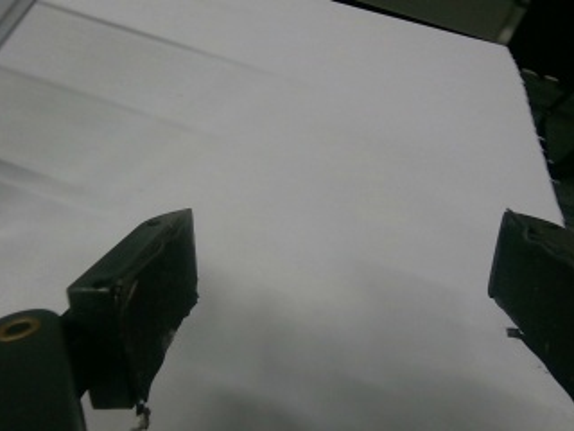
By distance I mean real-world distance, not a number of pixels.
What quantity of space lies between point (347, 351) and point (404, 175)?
0.337 ft

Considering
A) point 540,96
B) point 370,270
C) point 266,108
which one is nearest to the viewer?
point 370,270

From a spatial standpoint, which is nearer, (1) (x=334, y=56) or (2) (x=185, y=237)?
(2) (x=185, y=237)

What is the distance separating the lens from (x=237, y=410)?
0.113 metres

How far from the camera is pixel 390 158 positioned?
205 mm

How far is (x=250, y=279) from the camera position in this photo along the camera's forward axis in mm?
143

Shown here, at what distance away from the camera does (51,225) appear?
0.147 metres

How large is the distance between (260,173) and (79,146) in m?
0.081

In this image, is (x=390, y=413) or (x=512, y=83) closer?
(x=390, y=413)

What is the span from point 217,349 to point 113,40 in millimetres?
210

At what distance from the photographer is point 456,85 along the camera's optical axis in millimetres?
274

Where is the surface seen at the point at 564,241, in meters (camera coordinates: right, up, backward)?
(0.058, -0.005, -0.078)

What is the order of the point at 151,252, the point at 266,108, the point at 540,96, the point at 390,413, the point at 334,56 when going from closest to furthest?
the point at 151,252
the point at 390,413
the point at 266,108
the point at 334,56
the point at 540,96

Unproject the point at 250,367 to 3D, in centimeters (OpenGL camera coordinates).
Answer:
(-1.1, -4.7, -12.2)

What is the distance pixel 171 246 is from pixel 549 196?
208 millimetres

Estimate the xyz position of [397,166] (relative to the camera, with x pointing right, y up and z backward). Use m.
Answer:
(0.058, 0.026, -0.201)

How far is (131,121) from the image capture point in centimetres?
19.4

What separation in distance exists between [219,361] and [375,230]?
8.5 cm

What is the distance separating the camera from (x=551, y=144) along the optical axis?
1.396 m

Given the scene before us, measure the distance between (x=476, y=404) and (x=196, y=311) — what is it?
0.096 m

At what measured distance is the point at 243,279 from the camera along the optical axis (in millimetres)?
143

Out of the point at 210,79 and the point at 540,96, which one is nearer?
the point at 210,79

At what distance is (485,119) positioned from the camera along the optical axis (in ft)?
0.813
